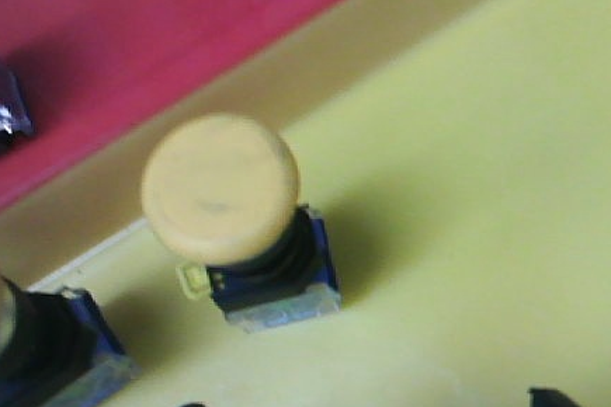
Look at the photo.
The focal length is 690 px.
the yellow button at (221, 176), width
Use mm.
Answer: 38 mm.
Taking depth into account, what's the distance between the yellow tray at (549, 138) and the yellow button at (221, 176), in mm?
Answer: 128 mm.
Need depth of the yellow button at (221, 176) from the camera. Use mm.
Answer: 168 mm.
